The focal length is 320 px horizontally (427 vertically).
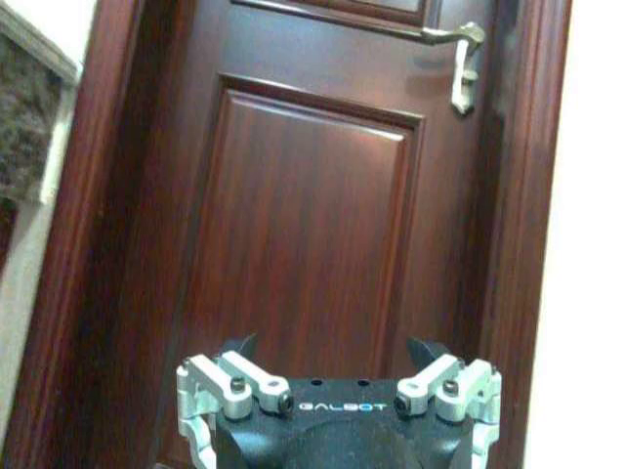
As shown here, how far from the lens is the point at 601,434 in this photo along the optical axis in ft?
1.562

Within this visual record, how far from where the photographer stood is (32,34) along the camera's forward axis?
1.542 ft

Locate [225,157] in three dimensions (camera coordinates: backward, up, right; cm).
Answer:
(-65.2, 12.2, -19.3)

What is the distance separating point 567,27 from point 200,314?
75.1 cm

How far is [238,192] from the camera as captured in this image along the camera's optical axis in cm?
64.5

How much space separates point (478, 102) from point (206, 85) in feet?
1.823

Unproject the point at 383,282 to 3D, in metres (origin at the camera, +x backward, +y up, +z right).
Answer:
(-0.614, -0.067, 0.126)

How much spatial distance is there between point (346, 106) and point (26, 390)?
677 mm

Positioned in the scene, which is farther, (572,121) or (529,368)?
(572,121)

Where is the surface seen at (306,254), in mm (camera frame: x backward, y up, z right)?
(-629, -26, -24)

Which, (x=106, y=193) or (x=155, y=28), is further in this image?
(x=155, y=28)

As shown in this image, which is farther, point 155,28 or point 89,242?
point 155,28

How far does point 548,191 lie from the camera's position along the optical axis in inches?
19.49

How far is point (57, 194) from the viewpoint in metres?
0.541

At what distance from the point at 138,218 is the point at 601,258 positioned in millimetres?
830

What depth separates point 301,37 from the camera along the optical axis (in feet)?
2.184

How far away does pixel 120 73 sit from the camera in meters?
0.563

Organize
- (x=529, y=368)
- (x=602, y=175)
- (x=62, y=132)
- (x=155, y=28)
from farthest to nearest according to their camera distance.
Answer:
(x=155, y=28) > (x=62, y=132) > (x=602, y=175) > (x=529, y=368)

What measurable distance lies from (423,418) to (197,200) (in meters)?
0.607

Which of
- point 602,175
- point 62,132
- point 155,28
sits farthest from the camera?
point 155,28

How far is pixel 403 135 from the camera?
63.6 centimetres

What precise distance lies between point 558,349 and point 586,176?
0.217 metres

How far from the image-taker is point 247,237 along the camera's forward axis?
0.638 metres
